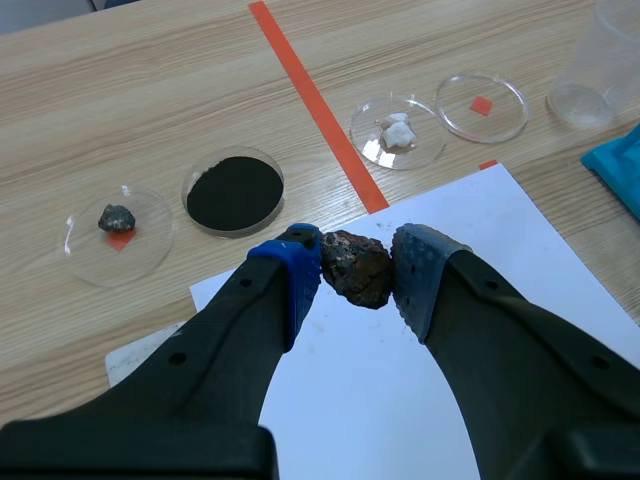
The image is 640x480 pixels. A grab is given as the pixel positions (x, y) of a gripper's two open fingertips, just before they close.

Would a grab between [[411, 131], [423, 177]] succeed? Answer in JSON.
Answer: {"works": false, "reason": "slips"}

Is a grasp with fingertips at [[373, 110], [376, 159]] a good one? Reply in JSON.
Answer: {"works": false, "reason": "slips"}

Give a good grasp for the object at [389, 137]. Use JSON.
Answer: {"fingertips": [[385, 104], [410, 166]]}

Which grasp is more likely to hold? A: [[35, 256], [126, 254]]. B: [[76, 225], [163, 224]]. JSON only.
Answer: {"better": "B", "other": "misses"}

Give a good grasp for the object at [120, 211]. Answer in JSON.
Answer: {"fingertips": [[113, 246], [126, 203]]}

